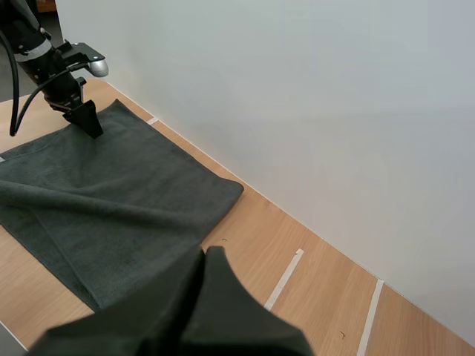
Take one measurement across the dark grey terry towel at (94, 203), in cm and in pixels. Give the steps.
Real size ≈ 34.3 cm
Endpoints: (41, 262), (159, 133)
Apparent size = √((159 − 41)² + (262 − 133)²) = 175 px
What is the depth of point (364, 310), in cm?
52.0
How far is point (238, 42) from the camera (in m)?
0.473
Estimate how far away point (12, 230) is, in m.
0.432
